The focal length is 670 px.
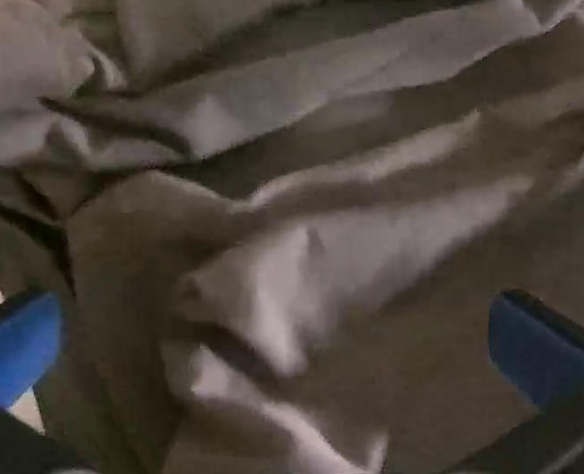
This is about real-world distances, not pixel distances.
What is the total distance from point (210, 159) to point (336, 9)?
65 millimetres

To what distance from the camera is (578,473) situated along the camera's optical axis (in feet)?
0.21

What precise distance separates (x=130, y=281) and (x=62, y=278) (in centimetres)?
2.1

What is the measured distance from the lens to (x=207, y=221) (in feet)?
0.58

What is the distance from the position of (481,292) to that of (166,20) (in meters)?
0.12

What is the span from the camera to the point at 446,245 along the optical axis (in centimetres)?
18.9

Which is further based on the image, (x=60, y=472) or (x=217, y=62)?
(x=217, y=62)

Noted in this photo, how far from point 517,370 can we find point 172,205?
0.10m

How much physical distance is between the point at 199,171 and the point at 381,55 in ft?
0.21

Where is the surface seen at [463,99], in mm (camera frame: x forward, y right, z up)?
(213, 56, 44)

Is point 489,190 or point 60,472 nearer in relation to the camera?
point 60,472

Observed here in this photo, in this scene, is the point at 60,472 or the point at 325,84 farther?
the point at 325,84

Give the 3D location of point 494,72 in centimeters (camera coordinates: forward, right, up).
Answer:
(21.9, 6.9, 5.4)

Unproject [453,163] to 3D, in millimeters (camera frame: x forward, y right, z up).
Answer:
(201, 48, 22)

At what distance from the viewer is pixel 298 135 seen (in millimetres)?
201

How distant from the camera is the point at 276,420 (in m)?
0.16

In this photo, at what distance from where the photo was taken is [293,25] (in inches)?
8.10

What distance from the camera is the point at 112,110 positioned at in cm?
18.5

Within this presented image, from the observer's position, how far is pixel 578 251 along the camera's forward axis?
0.644 ft

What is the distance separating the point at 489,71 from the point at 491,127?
2.5cm

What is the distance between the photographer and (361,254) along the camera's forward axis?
17.7 cm
